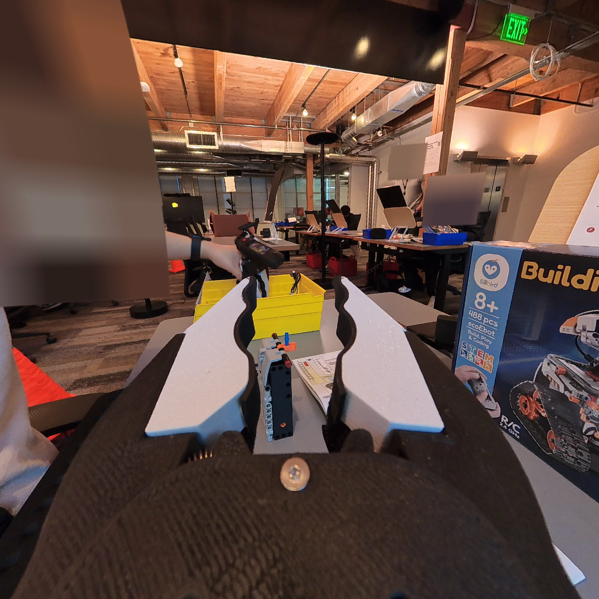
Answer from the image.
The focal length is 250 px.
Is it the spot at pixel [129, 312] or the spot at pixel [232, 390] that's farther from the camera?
the spot at pixel [129, 312]
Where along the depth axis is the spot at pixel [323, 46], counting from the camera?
2.39 meters
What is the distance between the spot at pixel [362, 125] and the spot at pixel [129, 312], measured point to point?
5.23 meters
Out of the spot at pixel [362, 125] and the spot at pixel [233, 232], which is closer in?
the spot at pixel [233, 232]
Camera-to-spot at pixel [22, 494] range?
0.26 meters
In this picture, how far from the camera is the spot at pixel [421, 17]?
2.56 meters
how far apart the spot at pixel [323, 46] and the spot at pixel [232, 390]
3.37 meters
